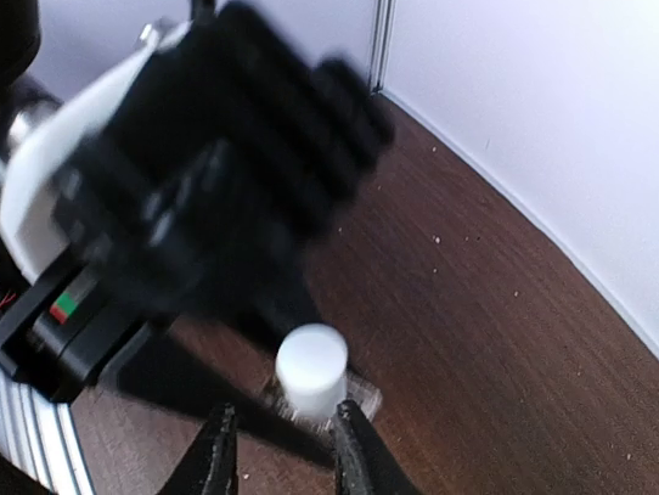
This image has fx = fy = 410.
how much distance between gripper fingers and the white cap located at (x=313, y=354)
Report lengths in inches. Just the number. 0.7
